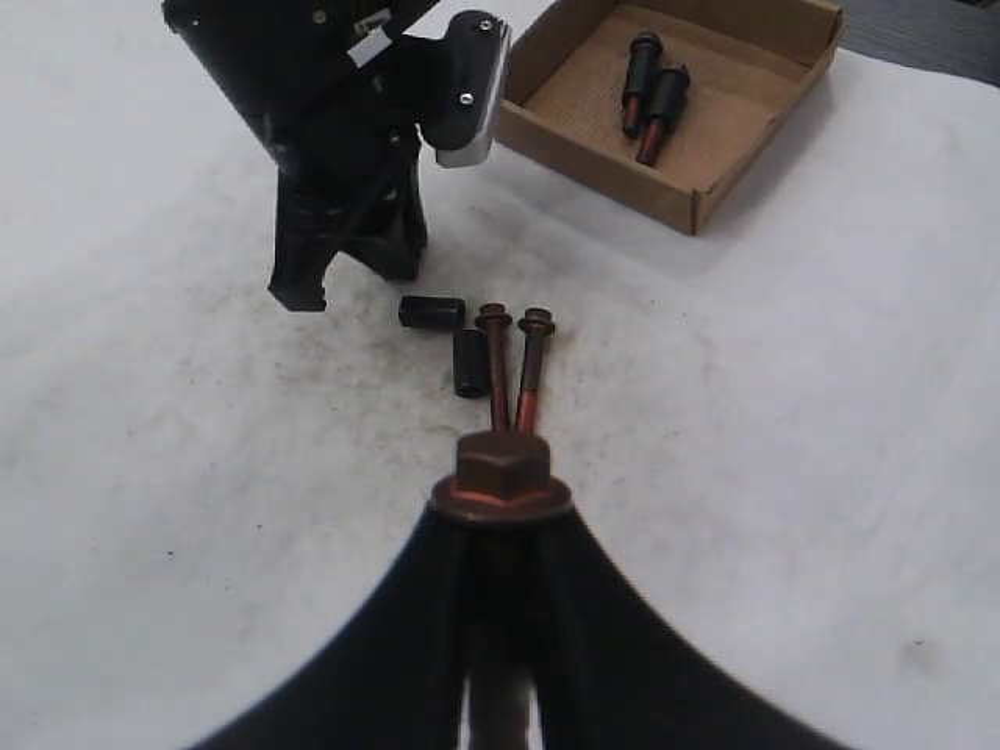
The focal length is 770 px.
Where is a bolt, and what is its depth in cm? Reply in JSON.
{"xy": [536, 324], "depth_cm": 41.0}
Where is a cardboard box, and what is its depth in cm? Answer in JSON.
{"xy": [755, 55], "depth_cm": 48.5}
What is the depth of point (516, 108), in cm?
45.0
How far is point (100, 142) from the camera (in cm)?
55.8
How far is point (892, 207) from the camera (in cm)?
42.0
